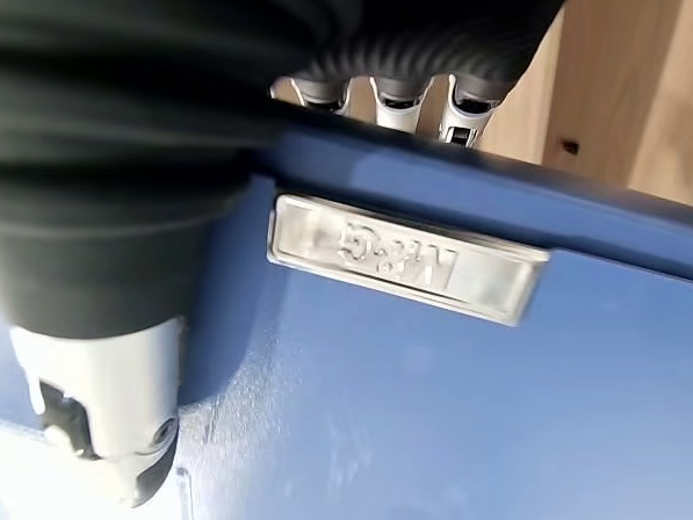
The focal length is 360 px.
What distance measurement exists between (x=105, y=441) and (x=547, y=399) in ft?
0.36

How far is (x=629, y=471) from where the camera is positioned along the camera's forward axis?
10.2 centimetres

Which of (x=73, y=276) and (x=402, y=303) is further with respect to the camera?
(x=402, y=303)

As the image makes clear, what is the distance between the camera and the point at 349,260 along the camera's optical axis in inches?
3.36

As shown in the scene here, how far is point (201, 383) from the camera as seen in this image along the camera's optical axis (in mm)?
114

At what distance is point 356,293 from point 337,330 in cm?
1.3

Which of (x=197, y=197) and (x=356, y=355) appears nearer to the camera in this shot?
(x=197, y=197)

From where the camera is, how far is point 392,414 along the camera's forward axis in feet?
0.35

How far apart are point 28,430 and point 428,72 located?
0.16 m

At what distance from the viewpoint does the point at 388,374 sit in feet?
0.33

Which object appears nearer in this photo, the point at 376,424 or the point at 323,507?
the point at 376,424

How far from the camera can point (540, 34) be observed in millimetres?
69

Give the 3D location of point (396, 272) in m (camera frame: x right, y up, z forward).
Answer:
(0.011, -0.003, 0.086)

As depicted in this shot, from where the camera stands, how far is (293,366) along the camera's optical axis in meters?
0.11

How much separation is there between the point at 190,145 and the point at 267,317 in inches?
2.36

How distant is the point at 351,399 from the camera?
107 millimetres

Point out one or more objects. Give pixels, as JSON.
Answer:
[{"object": "metal clasp", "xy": [410, 260]}]

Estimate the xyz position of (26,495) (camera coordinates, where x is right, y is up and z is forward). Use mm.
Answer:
(-137, -101, 143)
